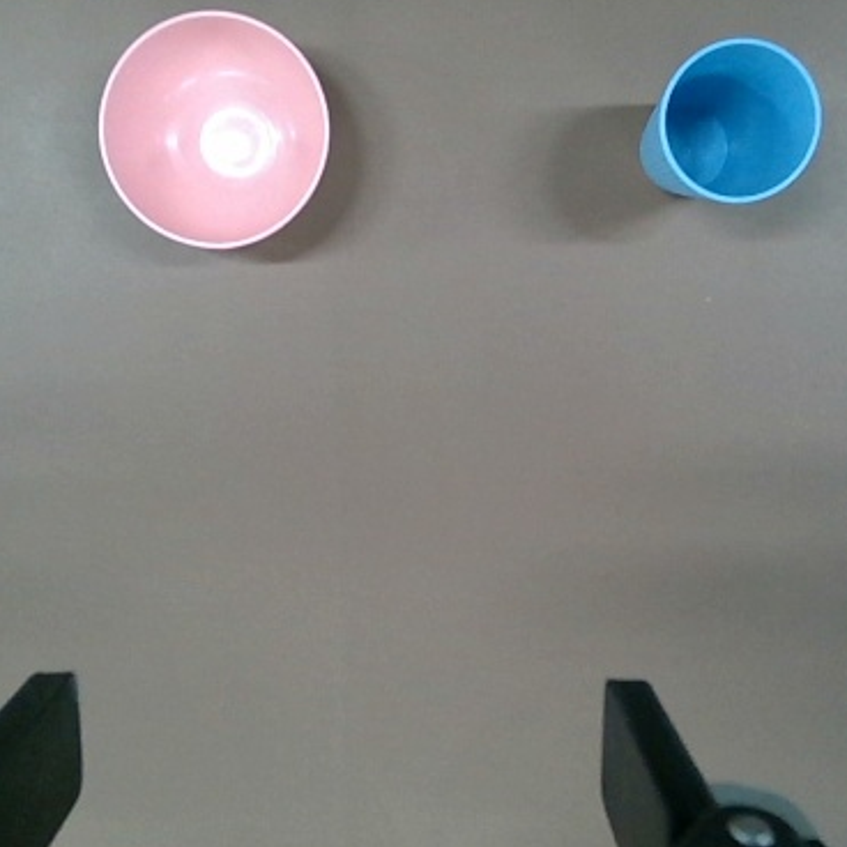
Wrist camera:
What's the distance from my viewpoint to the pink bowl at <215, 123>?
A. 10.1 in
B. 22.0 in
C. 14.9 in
B
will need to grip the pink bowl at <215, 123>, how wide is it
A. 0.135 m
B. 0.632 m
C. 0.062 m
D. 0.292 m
A
